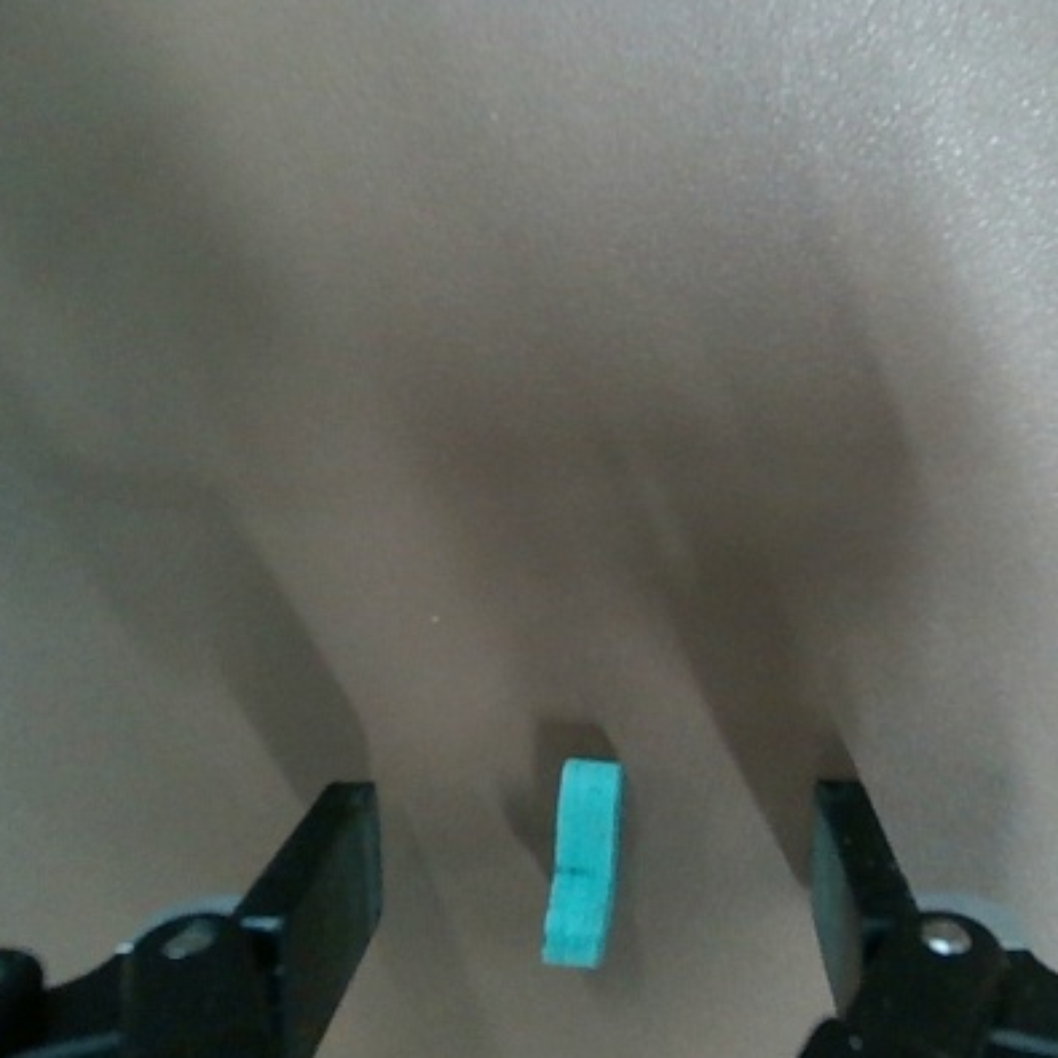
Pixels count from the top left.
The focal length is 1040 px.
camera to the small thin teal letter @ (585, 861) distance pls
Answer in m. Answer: Roughly 0.146 m.
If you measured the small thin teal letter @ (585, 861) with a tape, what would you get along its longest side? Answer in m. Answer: Roughly 0.029 m.
